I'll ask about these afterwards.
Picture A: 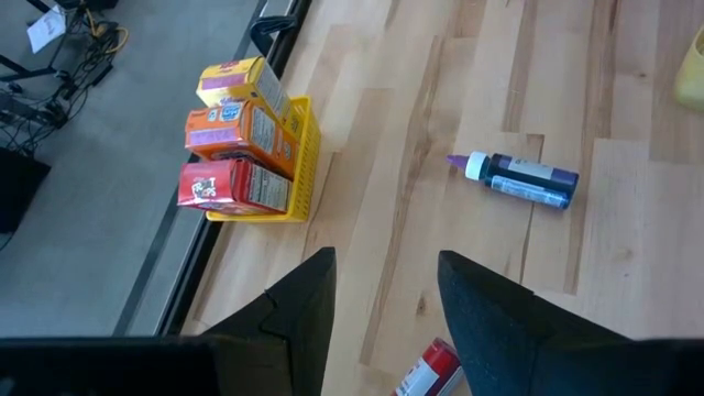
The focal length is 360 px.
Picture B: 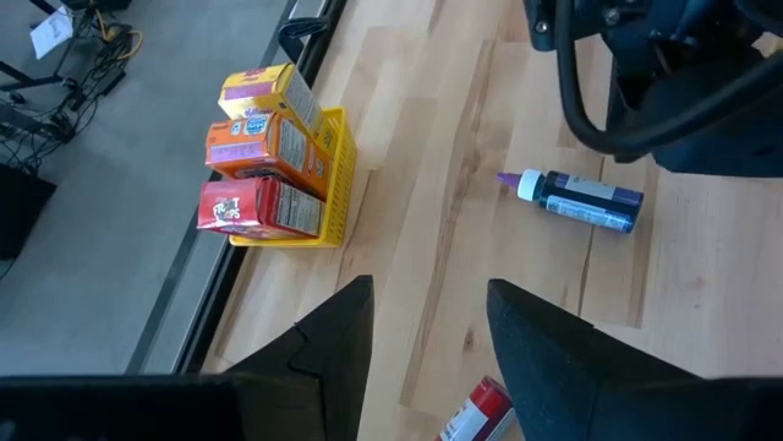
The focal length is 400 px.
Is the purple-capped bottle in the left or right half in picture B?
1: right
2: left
1
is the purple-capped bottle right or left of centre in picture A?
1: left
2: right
2
